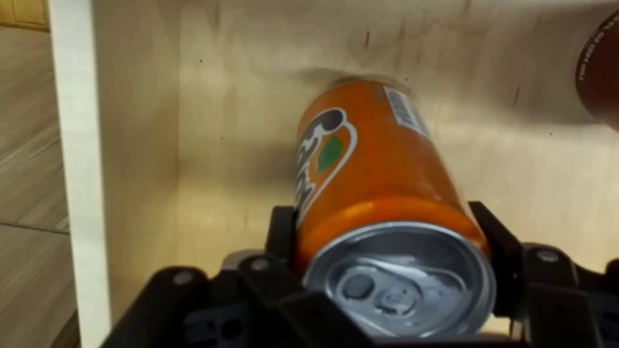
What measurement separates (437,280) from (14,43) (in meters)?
0.822

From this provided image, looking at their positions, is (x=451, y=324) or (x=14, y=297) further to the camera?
(x=14, y=297)

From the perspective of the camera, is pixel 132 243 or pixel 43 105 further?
pixel 43 105

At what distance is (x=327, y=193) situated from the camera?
14.3 cm

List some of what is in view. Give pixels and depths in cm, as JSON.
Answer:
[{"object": "orange Fanta can", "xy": [383, 158], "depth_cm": 14.9}]

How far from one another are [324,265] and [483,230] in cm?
5.1

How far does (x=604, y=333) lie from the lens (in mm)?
119

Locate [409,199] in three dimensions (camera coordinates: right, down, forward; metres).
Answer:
(0.026, 0.007, 0.129)

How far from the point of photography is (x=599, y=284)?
124 mm

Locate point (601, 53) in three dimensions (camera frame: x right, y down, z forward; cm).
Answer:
(11.7, -4.8, 20.1)

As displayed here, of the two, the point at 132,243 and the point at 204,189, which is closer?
the point at 132,243

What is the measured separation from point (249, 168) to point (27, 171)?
0.245 meters

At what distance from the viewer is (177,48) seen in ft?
0.755

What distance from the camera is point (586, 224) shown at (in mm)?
256

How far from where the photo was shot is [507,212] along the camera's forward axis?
0.257 m

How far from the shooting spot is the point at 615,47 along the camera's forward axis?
0.635 feet

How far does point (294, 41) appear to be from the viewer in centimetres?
22.9

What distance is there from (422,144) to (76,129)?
0.390 ft
